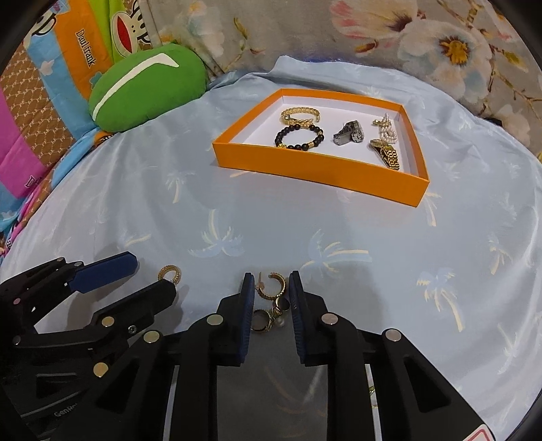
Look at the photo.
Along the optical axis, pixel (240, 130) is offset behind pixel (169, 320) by 0.118 m.
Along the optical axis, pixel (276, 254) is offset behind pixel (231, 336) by 0.070 m.
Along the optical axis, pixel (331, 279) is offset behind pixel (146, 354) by 0.074 m.
